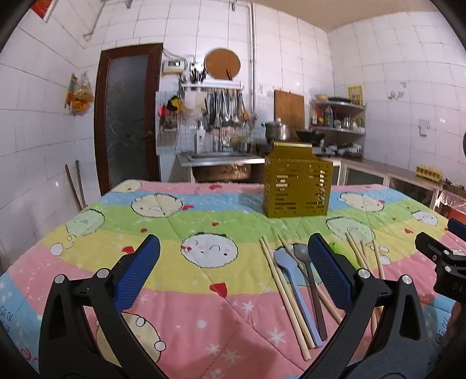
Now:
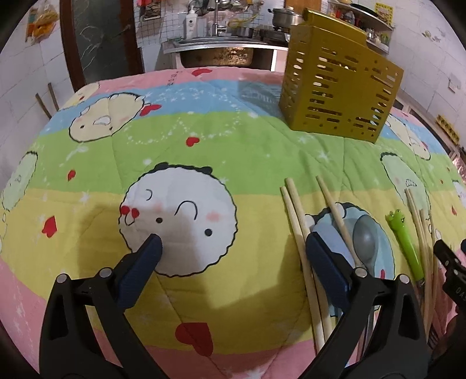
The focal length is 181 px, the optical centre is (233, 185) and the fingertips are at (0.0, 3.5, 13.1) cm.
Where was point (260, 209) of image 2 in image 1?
[249, 247]
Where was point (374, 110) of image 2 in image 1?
[317, 195]
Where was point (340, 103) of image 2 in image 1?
[293, 197]
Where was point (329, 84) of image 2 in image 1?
[284, 188]
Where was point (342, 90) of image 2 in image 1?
[292, 190]
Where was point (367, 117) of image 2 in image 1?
[314, 200]
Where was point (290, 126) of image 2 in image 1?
[267, 216]
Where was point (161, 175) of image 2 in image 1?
[201, 236]
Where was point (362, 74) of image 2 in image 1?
[303, 176]
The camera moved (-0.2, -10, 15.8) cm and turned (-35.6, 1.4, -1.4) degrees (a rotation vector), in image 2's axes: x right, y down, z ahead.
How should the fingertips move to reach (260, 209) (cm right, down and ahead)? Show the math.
Match in image 1: (249, 247)
Lens distortion: too large to triangulate
Depth by eye: about 13.4 cm
Right of the camera = (x - centre x) * depth / focal length = (260 - 233) * 13.4 / 181 = 2.0 cm
Down from the camera = (y - centre y) * depth / focal length = (209 - 185) * 13.4 / 181 = 1.8 cm
Offset = (right, down, depth) - fingertips = (2.0, 1.8, 13.4) - (0.0, 3.5, 13.1) = (2.0, -1.7, 0.3) cm
Is that point where the fingertips would close? maybe
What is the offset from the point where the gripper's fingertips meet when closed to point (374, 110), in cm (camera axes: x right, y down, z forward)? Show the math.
Match in image 1: (317, 195)
Lens distortion: too large to triangulate
Depth by eye: about 17.0 cm
Right of the camera: about 18.9 cm
Down from the camera: about -10.0 cm
Offset = (right, down, depth) - fingertips = (18.9, -10.0, 17.0) - (0.0, 3.5, 13.1) = (18.9, -13.5, 3.9) cm
Is that point where the fingertips would close? no
